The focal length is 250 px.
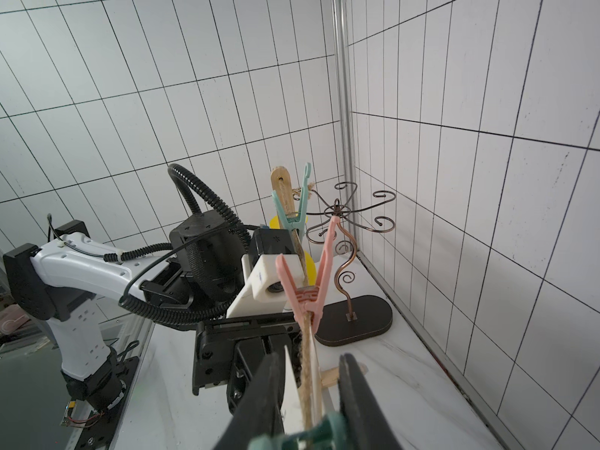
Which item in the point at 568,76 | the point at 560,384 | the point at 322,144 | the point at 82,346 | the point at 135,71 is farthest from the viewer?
the point at 322,144

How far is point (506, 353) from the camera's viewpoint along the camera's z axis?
404 millimetres

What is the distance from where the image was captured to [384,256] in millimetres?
777

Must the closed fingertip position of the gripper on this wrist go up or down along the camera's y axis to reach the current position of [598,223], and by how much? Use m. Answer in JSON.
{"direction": "up", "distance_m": 0.052}

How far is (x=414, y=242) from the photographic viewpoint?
599 millimetres

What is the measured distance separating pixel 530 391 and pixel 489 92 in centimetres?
42.2

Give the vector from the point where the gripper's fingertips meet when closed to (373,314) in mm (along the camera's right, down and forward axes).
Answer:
(193, 174, 571)

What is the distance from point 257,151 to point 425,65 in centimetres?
48.9

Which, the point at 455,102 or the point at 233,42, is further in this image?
the point at 233,42

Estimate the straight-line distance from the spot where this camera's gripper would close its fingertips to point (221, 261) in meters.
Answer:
0.19

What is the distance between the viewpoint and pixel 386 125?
600 millimetres

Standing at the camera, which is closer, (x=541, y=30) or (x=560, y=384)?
(x=541, y=30)

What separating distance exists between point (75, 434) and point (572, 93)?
39.27 inches

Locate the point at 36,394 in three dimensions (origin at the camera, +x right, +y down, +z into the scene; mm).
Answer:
(-683, 410, 676)

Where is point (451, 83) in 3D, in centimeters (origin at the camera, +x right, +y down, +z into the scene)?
(24.0, -20.9, 39.0)

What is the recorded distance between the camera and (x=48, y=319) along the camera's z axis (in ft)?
1.39

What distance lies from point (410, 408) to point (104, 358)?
24.97 inches

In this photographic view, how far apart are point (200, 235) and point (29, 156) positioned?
703mm

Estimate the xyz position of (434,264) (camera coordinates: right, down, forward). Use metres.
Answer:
(0.297, 0.081, 0.544)

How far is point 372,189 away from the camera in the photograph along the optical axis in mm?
752

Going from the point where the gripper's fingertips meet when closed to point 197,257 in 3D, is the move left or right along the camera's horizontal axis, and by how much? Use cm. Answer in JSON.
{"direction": "left", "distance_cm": 10.8}

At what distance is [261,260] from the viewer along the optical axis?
0.18 meters

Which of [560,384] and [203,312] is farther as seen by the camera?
[560,384]

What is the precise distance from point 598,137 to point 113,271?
571mm

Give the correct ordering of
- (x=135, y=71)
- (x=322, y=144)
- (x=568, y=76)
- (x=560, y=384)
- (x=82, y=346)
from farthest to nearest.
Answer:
1. (x=322, y=144)
2. (x=135, y=71)
3. (x=82, y=346)
4. (x=560, y=384)
5. (x=568, y=76)

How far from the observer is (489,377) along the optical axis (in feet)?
1.49

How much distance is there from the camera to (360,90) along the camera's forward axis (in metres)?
0.69
